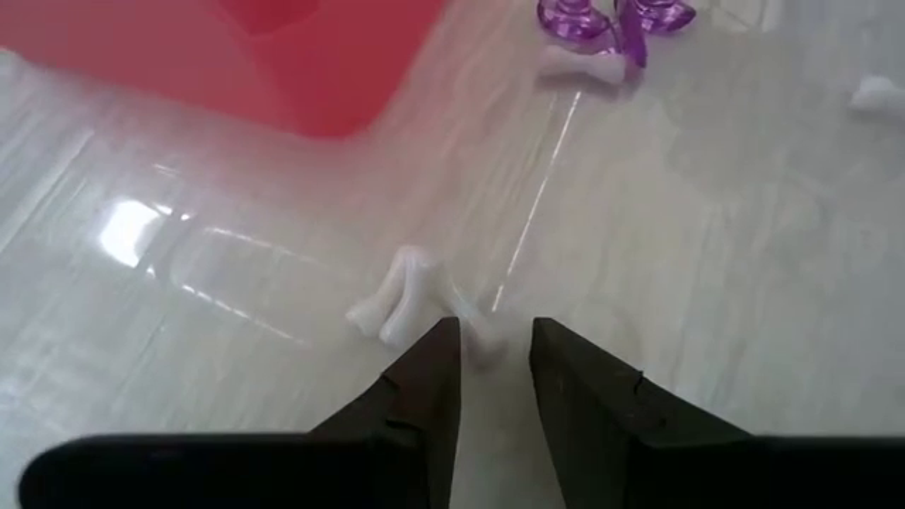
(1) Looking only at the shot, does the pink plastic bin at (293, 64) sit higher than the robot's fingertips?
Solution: Yes.
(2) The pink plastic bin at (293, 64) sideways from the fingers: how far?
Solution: That's 48 millimeters to the left.
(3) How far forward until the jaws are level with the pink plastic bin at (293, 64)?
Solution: About 18 millimeters.
